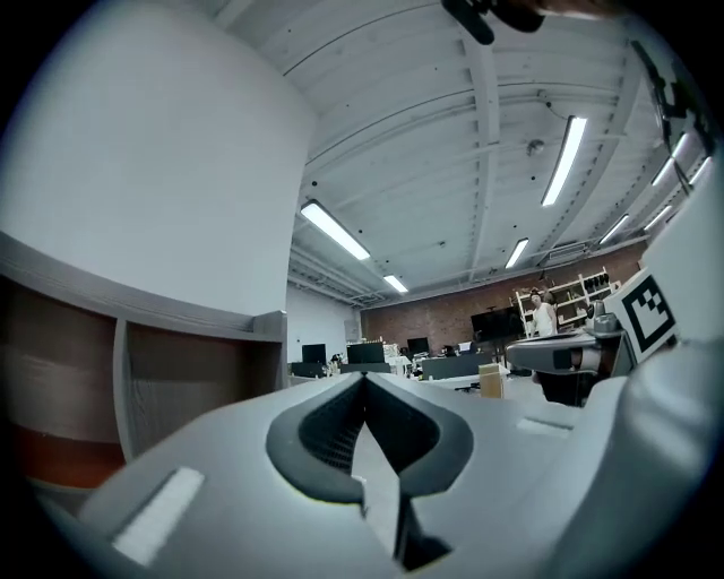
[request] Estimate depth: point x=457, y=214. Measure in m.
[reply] 2.22 meters.
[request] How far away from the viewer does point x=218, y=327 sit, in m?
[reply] About 0.28 meters from the camera.
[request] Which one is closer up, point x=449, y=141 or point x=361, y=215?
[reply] Point x=449, y=141 is the nearer one.
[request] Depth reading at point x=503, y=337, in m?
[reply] Looks like 3.46 meters.
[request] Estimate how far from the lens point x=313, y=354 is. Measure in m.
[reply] Maybe 2.93 meters.
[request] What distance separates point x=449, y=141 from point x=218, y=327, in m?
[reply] Close to 2.12 meters.
